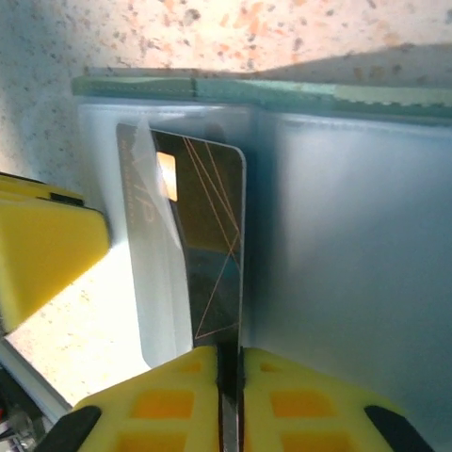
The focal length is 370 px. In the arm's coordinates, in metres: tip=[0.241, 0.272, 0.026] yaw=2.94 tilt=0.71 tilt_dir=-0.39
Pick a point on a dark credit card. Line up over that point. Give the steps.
Dark credit card: pixel (204, 217)
Going straight down, the gripper lands at: (267, 336)
Offset right in the image ~ -0.013 m
Offset up in the image ~ 0.036 m
Image right, in the arm's axes = (cos(yaw), sin(yaw)) = (cos(2.94), sin(2.94)) = (-0.980, 0.200)
Image up, in the arm's axes = (-sin(yaw), cos(yaw)) = (-0.200, -0.980)
Move = offset right * image right + offset up * image up = -0.013 * (-0.980, 0.200) + 0.036 * (-0.200, -0.980) = (0.006, -0.038) m
New position = tip + move = (0.241, 0.272) + (0.006, -0.038) = (0.247, 0.234) m
Distance to move = sqrt(0.006**2 + (-0.038)**2) = 0.038 m
Lined up before moving (within 0.02 m)? 0.038 >= 0.02, so no
